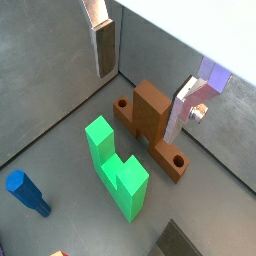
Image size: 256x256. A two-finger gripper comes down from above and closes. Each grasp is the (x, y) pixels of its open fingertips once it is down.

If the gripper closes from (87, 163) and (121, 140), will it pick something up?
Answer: Yes

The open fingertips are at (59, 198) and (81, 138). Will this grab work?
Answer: No

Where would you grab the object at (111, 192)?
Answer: [[117, 220], [131, 153]]

